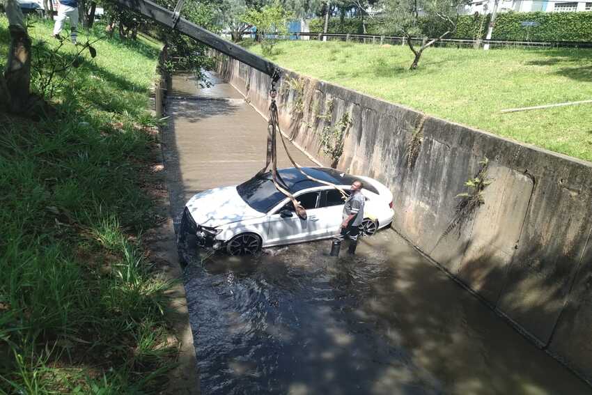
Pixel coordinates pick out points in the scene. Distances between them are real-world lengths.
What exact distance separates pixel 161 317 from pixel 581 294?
221 inches

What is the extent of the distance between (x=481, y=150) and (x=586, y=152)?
5.63 ft

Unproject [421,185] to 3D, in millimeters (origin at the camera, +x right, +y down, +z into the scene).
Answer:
(2948, -279, 10172)

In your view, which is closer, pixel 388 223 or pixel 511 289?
pixel 511 289

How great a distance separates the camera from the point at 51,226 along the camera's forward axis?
17.5 ft

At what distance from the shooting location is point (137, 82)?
16.2 m

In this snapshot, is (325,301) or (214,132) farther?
(214,132)

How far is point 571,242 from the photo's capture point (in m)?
6.33

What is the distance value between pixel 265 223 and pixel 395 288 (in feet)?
9.41

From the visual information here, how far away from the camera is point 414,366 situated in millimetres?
6285

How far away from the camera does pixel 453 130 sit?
9172mm

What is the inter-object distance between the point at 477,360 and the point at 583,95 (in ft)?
25.2

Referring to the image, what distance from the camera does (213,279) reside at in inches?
316

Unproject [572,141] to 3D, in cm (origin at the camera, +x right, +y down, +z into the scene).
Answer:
(501, -102, 781)

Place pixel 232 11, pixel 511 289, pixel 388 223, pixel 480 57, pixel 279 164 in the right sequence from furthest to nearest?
pixel 232 11 → pixel 480 57 → pixel 279 164 → pixel 388 223 → pixel 511 289

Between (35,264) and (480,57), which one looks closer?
(35,264)

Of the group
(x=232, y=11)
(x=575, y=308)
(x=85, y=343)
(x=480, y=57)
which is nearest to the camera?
(x=85, y=343)

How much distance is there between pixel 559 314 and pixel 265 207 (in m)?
5.39

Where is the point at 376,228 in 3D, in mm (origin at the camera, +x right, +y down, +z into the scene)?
(1951, 760, 10461)

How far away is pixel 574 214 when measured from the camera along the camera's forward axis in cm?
635

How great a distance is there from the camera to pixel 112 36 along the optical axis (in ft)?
82.6

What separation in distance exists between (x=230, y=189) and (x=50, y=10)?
81.9 ft

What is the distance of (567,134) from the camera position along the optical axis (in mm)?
8180
